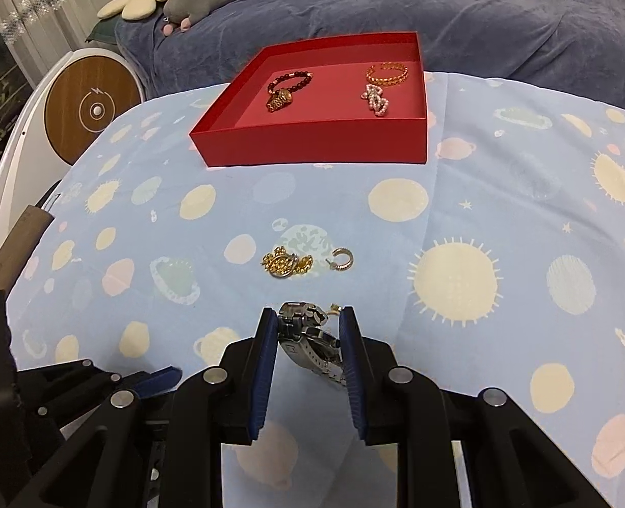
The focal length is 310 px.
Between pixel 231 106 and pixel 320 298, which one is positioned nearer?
pixel 320 298

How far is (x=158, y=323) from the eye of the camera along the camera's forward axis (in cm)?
23.7

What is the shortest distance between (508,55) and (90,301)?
96.0 centimetres

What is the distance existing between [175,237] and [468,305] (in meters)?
0.263

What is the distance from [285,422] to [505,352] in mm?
145

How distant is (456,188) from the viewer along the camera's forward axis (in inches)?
9.54

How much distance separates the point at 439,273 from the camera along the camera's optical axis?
207 millimetres

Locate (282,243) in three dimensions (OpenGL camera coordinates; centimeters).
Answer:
(-2.5, 0.8, -25.4)

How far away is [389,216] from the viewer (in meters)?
0.244

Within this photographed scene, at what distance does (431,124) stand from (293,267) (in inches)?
8.22

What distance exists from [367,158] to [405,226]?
0.266 ft

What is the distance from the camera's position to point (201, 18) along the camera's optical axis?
880 millimetres

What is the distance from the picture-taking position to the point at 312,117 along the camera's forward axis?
1.141 ft

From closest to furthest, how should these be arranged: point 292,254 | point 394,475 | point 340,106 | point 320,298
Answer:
point 394,475
point 320,298
point 292,254
point 340,106

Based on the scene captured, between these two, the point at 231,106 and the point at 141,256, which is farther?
the point at 231,106

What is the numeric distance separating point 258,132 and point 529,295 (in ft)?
0.876

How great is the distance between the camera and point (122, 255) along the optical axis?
29.5 centimetres

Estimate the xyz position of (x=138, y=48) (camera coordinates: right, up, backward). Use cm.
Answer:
(-70.7, 82.1, -92.6)

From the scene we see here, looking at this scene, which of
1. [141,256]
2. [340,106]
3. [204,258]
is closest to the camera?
[204,258]

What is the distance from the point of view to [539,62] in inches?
20.89

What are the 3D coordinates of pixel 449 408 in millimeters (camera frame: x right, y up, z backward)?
(36, -42, -70)

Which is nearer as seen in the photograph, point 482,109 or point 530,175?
point 530,175

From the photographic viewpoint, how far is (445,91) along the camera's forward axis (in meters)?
0.322
